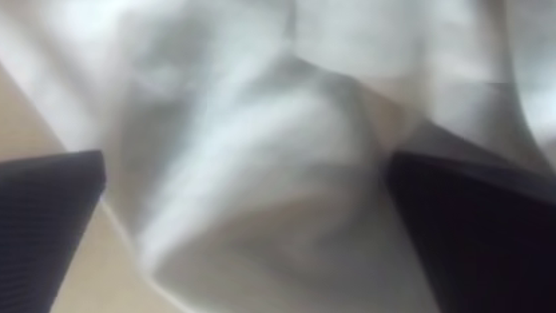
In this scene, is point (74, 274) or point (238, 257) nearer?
point (238, 257)

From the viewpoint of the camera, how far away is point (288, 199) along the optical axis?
0.110 m

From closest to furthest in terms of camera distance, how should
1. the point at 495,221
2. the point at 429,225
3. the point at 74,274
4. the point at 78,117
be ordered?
the point at 495,221 < the point at 429,225 < the point at 78,117 < the point at 74,274

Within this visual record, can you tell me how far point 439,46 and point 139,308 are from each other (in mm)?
124

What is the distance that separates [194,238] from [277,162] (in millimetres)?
28

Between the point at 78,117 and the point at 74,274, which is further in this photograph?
the point at 74,274

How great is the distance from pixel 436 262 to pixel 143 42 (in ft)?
0.274

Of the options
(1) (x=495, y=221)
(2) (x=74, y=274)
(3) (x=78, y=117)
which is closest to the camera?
(1) (x=495, y=221)

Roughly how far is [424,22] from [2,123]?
13.2 centimetres

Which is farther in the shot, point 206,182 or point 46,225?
point 206,182

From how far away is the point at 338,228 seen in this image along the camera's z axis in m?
0.111

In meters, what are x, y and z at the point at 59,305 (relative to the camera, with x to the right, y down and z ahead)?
(-0.076, 0.058, 0.148)

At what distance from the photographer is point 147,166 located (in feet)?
0.362

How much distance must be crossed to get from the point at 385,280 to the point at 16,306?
0.083m

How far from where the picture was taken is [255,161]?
10.7 cm

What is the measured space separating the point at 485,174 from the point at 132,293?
117 millimetres

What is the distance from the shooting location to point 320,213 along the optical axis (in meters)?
0.110

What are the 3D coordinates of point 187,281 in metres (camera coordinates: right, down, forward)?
(-0.023, 0.033, 0.116)

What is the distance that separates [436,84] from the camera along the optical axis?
0.093 meters

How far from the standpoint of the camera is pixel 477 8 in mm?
83

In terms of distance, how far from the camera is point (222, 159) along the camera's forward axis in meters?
0.107

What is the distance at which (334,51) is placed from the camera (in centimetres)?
9.1

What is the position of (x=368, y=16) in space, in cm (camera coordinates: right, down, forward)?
(1.8, -2.7, 8.7)
